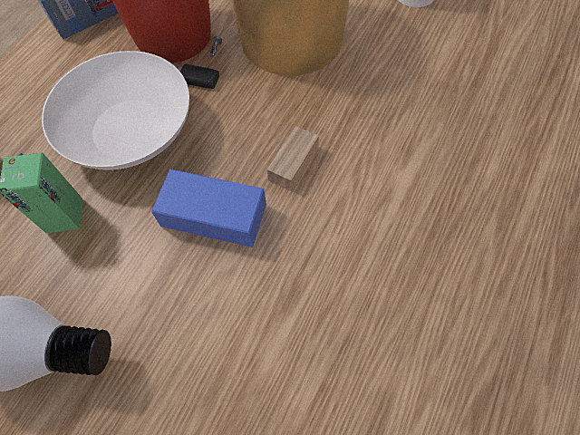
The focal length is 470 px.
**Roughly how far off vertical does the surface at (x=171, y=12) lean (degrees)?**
approx. 1°

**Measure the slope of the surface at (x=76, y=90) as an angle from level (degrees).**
approx. 52°

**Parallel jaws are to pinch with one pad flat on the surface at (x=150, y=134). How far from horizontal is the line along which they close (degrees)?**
approx. 90°

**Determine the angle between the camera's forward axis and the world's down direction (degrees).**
approx. 27°

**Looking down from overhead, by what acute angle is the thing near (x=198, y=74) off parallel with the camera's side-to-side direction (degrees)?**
approx. 15°

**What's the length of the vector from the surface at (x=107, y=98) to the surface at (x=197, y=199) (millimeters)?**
approx. 131 mm

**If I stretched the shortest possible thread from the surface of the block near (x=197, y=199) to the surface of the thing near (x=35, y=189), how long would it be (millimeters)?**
approx. 57 mm

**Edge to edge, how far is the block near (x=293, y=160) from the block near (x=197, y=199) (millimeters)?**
approx. 18 mm

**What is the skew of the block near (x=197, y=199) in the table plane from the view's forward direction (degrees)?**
approx. 73°

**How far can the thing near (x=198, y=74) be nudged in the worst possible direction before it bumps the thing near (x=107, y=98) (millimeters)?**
approx. 18 mm

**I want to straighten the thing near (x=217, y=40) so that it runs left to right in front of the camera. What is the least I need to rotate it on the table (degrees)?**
approx. 78°

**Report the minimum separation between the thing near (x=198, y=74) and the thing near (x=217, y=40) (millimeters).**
approx. 16 mm

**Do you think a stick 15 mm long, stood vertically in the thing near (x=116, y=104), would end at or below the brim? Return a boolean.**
true

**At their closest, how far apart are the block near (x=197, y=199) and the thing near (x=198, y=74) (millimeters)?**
approx. 92 mm

